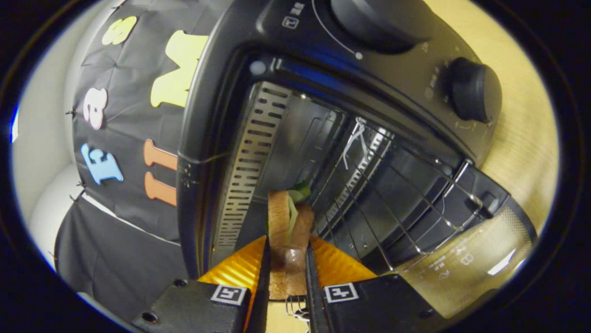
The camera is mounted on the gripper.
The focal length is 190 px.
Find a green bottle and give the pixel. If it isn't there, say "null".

null

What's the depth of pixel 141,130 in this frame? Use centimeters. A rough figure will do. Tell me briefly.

58 cm from the camera.

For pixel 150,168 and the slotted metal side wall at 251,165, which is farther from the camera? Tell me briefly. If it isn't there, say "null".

Pixel 150,168, it's more distant.

